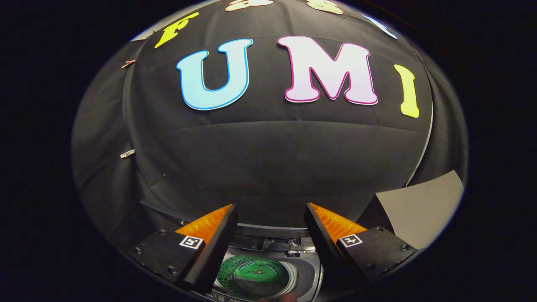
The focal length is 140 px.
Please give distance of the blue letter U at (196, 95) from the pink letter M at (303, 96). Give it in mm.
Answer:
386
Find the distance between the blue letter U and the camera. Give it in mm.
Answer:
404
